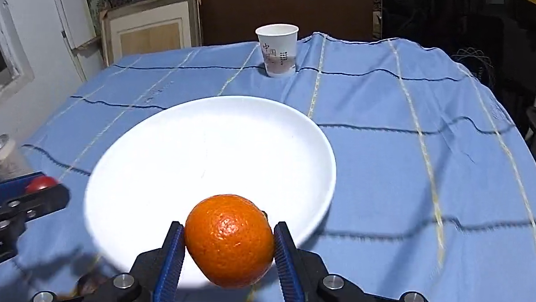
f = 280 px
Q1. Suppose the small red tomato at (41, 182) stays put and the orange at (229, 237) gets nudged away from it. Seen from the camera, does the orange at (229, 237) slide left or right? Return JSON.
A1. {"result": "right"}

Q2. If this were one lens of a stereo pair, which would show the smaller disparity between left and right images: the paper cup or the small red tomato at (41, 182)? Return JSON.
A2. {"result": "the paper cup"}

Q3. Suppose the picture is mirrored top-to-bottom. Is the small red tomato at (41, 182) then to the left or right of the paper cup? Return JSON.
A3. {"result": "left"}

Q4. If they were matching objects, which would take up more pixels in this wrist-camera shot, the orange at (229, 237) or the paper cup? Return JSON.
A4. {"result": "the orange"}

Q5. Using a camera frame where z increases straight out from the lens, is the z value of the small red tomato at (41, 182) smaller than that of the orange at (229, 237)? Return JSON.
A5. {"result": "no"}

Q6. Cutting away the image from the top down, is the orange at (229, 237) gone before the paper cup? Return JSON.
A6. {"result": "no"}

